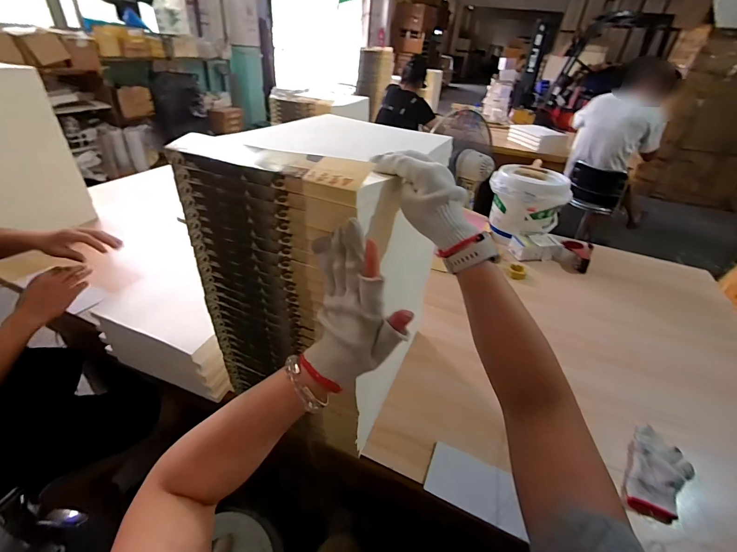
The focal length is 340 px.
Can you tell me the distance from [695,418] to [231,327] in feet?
3.049

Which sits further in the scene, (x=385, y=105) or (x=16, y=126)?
(x=385, y=105)

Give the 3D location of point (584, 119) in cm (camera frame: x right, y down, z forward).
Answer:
(146.9, -106.7, 232.6)

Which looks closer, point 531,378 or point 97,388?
point 531,378

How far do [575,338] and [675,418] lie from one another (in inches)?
16.96

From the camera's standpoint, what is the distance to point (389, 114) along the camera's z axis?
231.3cm

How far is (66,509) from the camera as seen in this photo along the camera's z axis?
102.2 cm

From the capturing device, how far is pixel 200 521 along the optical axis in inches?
11.90

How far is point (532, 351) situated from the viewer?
1.183ft

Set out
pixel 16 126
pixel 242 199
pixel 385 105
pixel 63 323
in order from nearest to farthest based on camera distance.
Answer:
pixel 242 199, pixel 16 126, pixel 63 323, pixel 385 105

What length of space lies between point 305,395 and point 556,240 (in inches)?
47.48

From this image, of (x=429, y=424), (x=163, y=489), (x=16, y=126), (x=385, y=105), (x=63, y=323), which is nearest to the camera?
(x=163, y=489)

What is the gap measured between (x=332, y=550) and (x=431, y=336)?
525 millimetres

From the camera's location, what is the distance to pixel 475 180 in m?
1.494

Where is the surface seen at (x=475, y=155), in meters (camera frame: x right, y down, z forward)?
(0.456, -0.511, 1.450)

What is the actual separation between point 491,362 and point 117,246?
2.700ft

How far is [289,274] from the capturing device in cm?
41.9

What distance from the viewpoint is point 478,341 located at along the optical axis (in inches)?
15.73

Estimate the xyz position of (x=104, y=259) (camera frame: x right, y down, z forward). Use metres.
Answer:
(-0.961, -0.060, 1.242)

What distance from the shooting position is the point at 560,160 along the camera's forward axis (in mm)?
2371

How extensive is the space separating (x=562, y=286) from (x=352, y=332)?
3.678 ft

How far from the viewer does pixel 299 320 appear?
45.4cm

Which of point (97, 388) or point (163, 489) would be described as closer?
point (163, 489)
